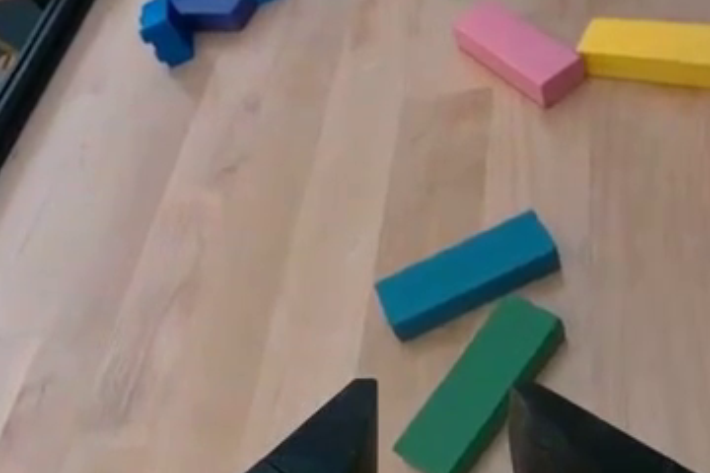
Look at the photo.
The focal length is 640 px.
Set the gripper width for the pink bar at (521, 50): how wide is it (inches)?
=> I'd put it at 1.2 in.
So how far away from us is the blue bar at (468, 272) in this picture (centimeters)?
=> Looks like 25.5 cm.
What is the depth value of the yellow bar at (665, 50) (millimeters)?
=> I'd say 279 mm.
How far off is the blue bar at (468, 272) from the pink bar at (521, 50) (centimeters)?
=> That's roughly 12.7 cm.
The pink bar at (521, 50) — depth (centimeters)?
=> It's about 30.8 cm away.
